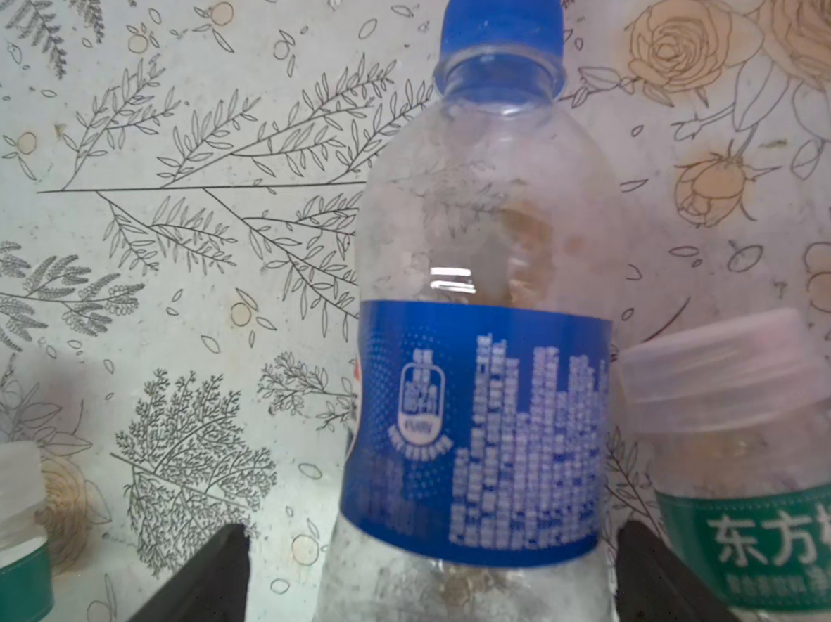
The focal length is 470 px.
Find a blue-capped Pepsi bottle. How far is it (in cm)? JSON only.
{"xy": [462, 614], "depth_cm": 8.3}
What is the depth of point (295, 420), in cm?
15.0
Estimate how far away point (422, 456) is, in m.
0.084
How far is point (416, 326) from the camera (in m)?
0.087
